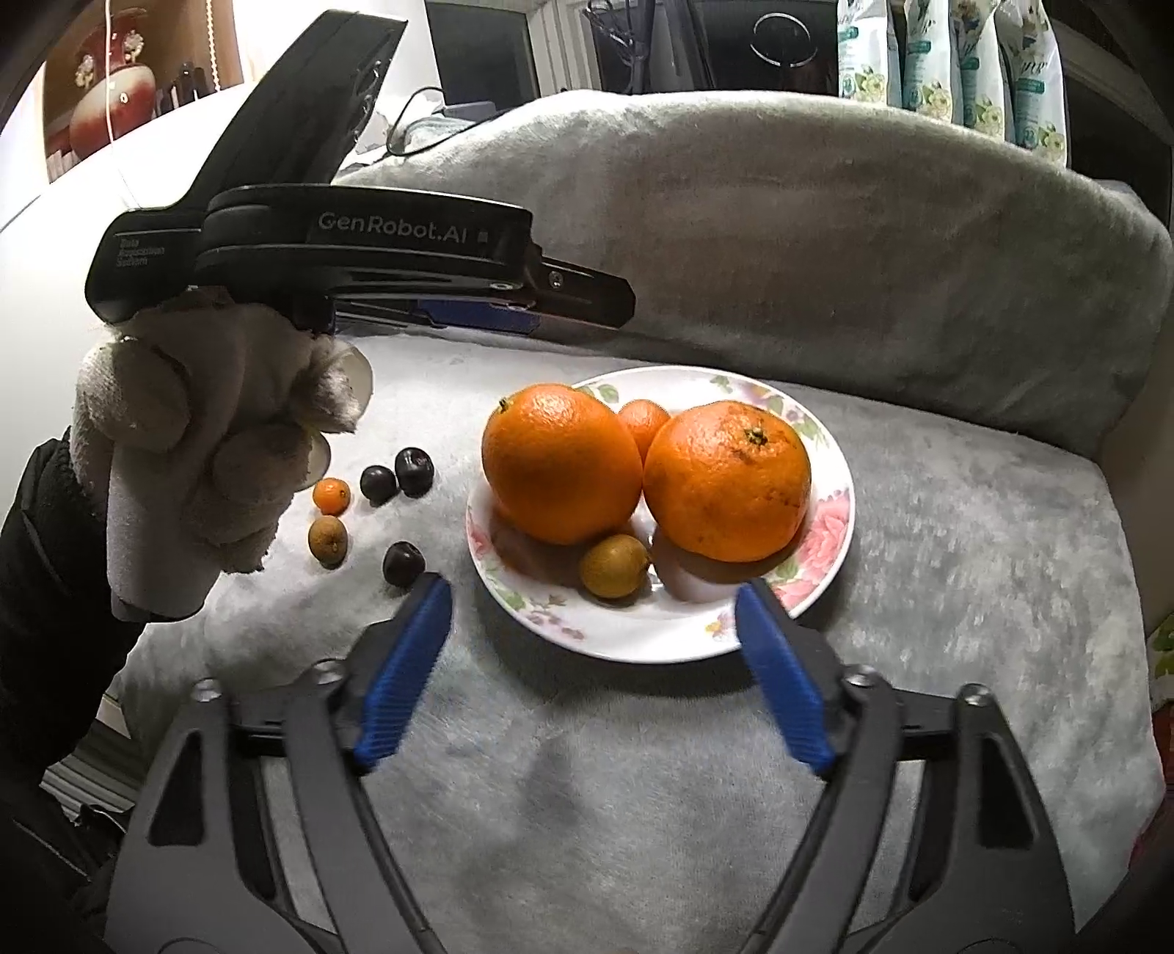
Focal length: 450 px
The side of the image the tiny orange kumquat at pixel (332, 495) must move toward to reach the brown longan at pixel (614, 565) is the right.
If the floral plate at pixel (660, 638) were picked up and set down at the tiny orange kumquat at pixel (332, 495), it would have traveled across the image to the left.
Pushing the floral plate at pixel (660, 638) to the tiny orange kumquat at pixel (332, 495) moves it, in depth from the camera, farther
